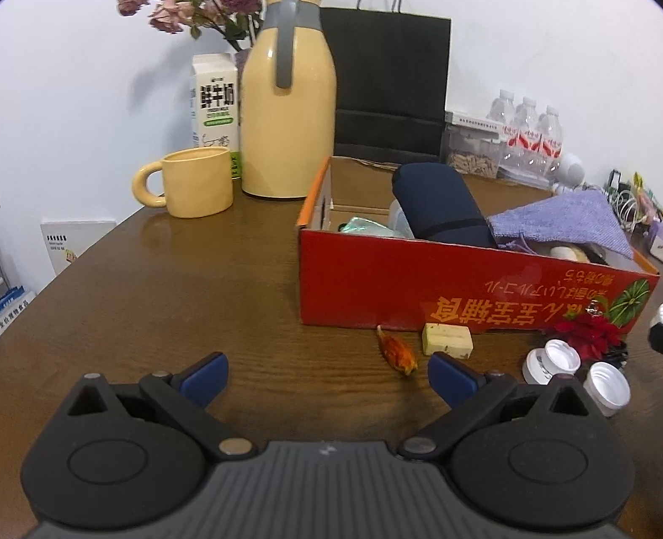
Operator: Please estimate how far point 145,223 lies from point 347,336. (in cm)
Robot: About 31.1 centimeters.
Operator: Taking 20 centimeters as the threshold, is point 162,60 beyond it from the camera? (yes/no)
Robot: Yes.
Operator: Does point 86,425 lie beyond 10 centimeters of the camera? (yes/no)
Robot: No.
Operator: which one is more distant point 371,404 or point 145,223
Robot: Point 145,223.
